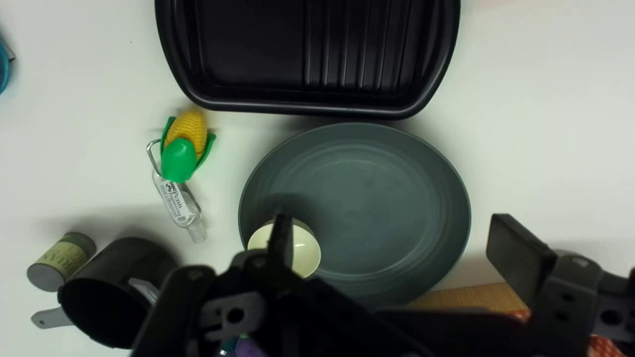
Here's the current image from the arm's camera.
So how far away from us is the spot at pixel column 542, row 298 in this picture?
9.1 cm
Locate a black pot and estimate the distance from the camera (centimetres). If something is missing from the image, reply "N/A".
column 124, row 265, 40.0 cm
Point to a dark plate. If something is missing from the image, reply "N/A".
column 376, row 199
